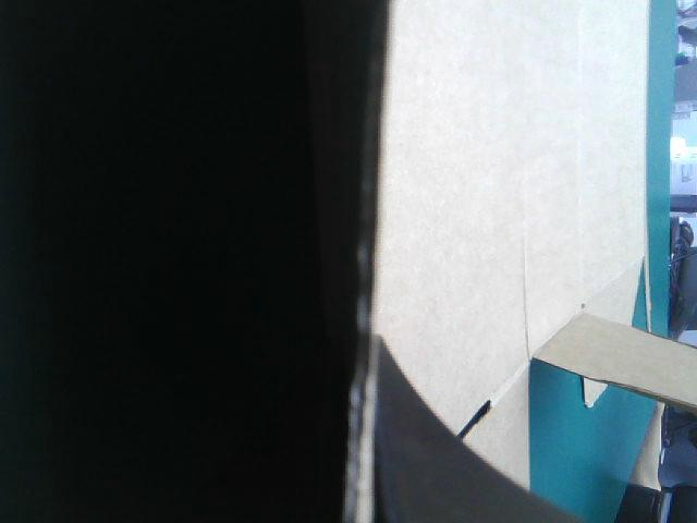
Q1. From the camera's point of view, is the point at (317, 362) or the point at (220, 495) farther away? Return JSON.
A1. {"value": "point at (317, 362)"}

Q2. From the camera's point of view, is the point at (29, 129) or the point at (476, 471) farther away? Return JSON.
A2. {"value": "point at (29, 129)"}

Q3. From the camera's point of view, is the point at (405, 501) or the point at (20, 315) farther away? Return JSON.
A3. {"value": "point at (20, 315)"}

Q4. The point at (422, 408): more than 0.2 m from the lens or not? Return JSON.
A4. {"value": false}

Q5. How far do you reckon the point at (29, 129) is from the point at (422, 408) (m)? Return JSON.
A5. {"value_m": 0.084}

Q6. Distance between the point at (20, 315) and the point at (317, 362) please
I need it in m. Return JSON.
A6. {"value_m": 0.055}

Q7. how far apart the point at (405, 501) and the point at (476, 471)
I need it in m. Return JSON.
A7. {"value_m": 0.012}

